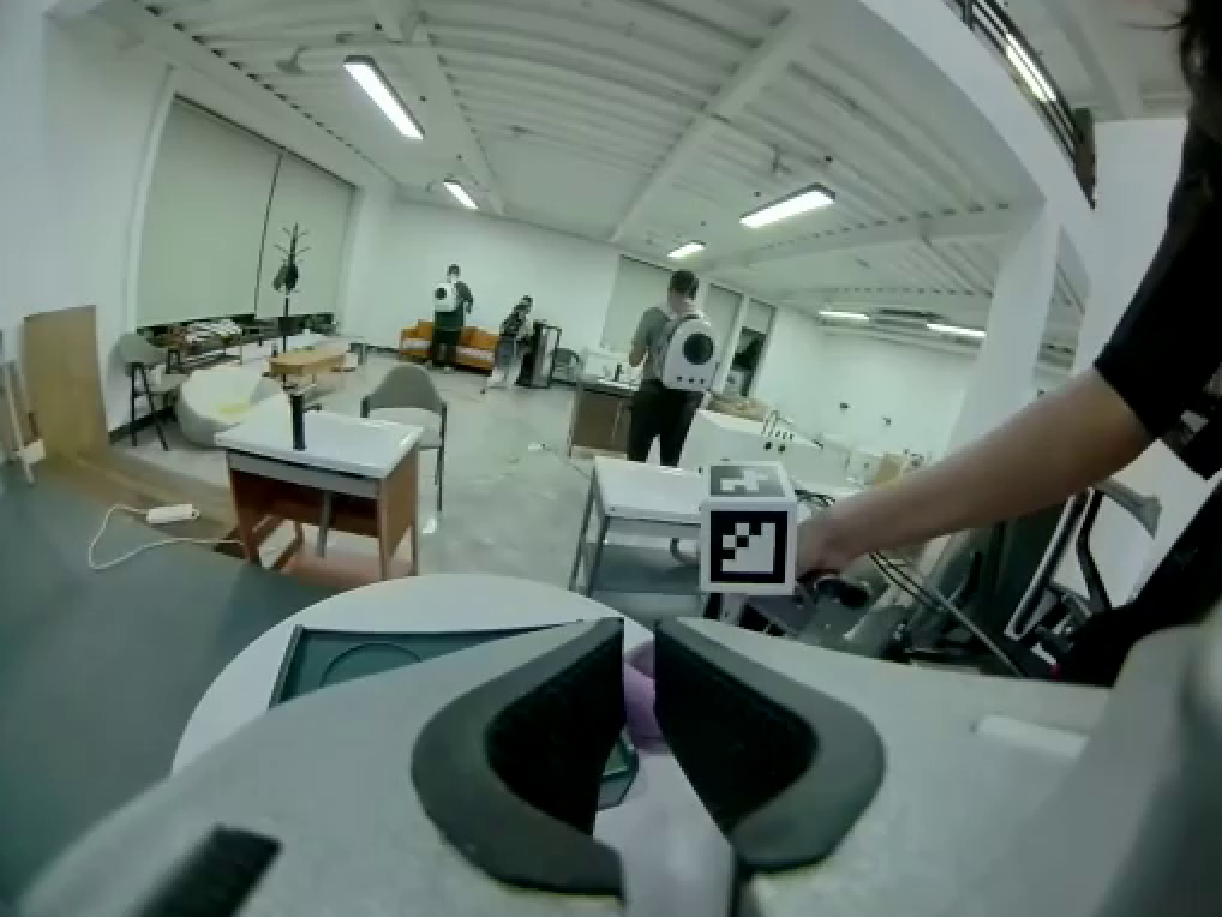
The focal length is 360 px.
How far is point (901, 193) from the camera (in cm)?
211.9
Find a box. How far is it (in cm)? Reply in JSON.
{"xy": [752, 500], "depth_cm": 23.2}
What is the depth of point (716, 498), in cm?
23.9
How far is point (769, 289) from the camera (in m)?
4.650
